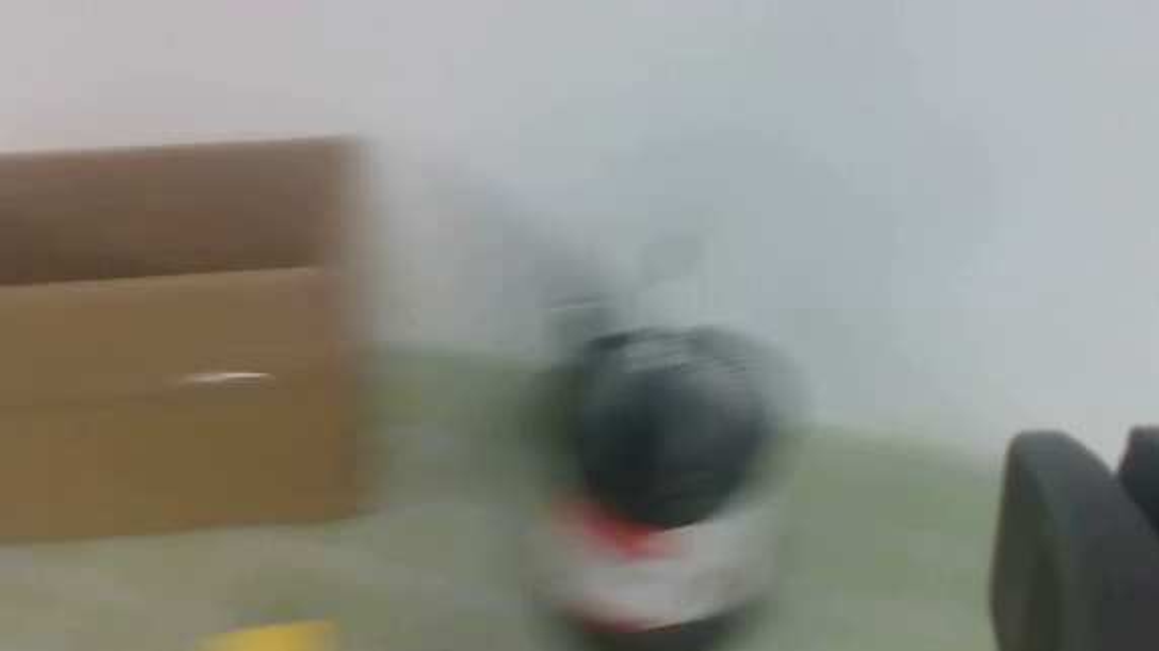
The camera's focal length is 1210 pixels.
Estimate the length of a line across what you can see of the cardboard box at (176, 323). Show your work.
Actual size ≈ 19.3 cm
Edge pixels: (173, 149), (181, 528)
Size in the image = sqrt((181 - 173)^2 + (528 - 149)^2) = 379 px
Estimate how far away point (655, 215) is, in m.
0.63
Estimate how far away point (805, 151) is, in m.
0.59
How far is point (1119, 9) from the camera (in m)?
0.53
